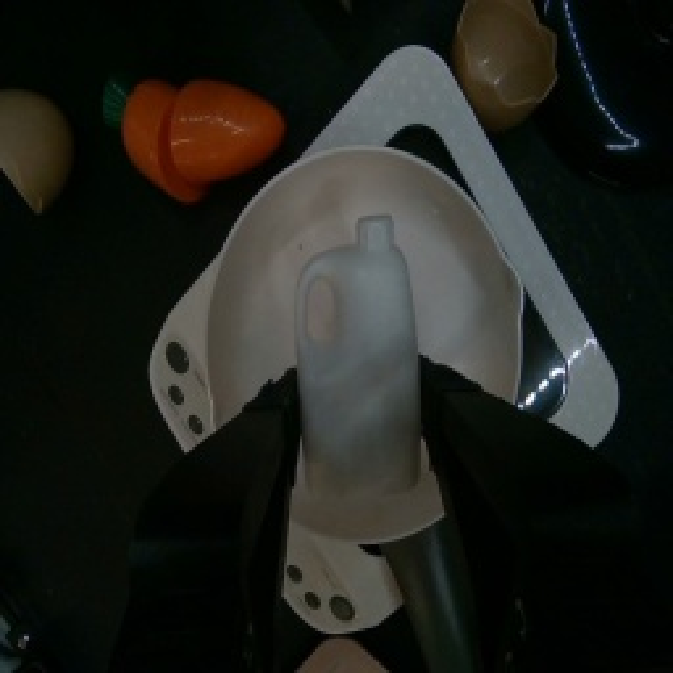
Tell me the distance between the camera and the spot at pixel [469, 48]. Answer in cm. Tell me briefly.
16.2cm, roughly.
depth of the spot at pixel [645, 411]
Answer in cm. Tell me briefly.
Maybe 19.2cm.
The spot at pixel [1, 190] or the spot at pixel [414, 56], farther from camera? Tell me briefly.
The spot at pixel [1, 190] is the farther one.
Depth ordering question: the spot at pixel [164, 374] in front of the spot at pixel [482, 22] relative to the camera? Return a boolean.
false
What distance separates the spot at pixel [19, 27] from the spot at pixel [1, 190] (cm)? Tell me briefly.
I get 6.5cm.
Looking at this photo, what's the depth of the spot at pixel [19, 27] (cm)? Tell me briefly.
It's 21.5cm away.
